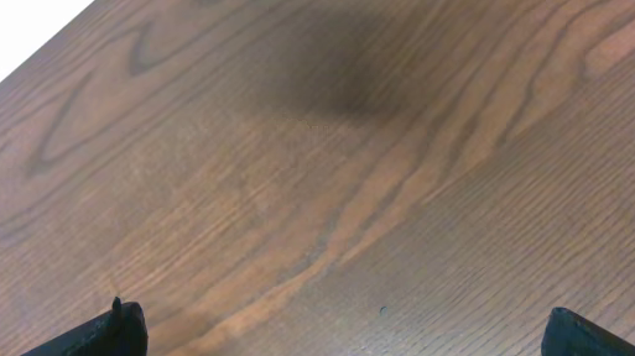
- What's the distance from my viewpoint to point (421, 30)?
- 31.1 cm from the camera.
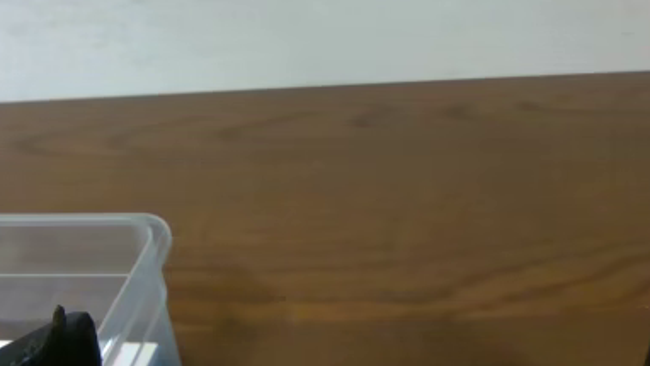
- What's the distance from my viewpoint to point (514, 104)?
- 54.6 cm from the camera.
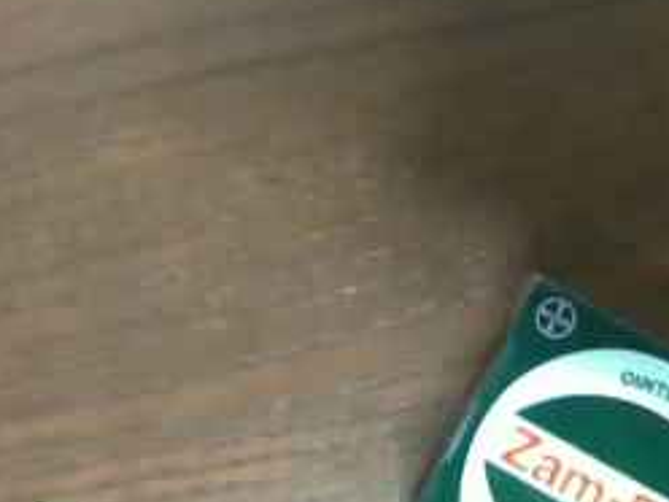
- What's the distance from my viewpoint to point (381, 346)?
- 19.6 cm from the camera.
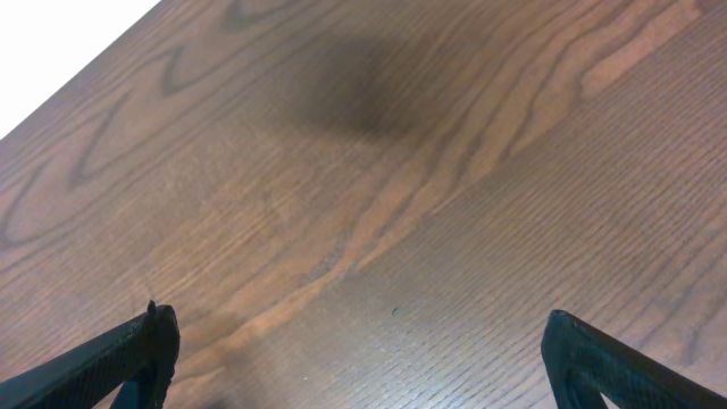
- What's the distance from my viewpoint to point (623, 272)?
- 25.7 cm from the camera.
